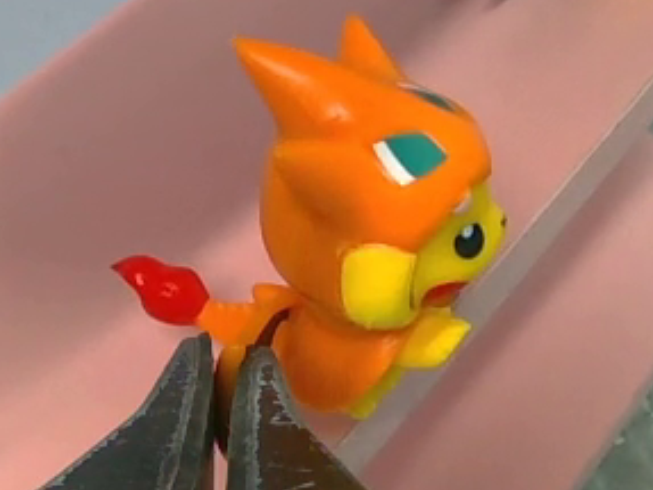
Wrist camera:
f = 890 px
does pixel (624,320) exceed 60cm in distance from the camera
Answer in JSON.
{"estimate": false}

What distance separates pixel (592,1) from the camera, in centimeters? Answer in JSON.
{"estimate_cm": 25.9}

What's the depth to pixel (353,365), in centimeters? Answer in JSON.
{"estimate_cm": 14.8}

